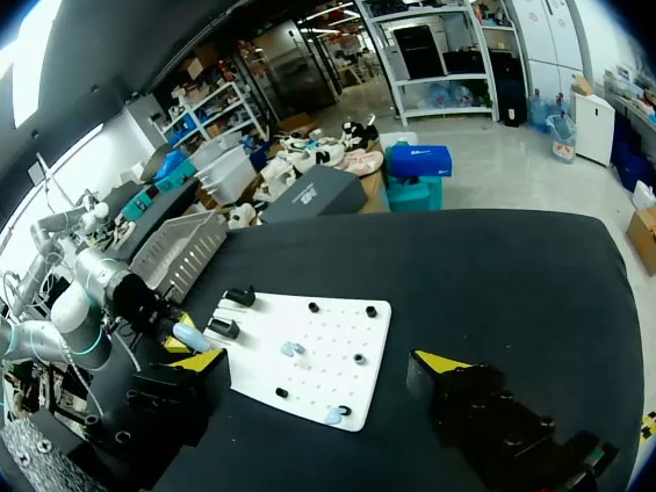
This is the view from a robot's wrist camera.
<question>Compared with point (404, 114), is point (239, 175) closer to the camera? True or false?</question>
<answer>True.</answer>
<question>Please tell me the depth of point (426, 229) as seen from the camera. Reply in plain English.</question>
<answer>Somewhere near 14.1 in.</answer>
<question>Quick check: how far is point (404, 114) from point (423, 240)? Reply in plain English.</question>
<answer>Looks like 113.0 in.</answer>
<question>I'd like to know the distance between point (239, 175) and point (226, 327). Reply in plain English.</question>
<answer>About 67.3 in.</answer>
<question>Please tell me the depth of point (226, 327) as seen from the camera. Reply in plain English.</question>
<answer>Approximately 12.8 in.</answer>
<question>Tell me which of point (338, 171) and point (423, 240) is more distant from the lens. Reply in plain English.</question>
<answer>It would be point (338, 171).</answer>
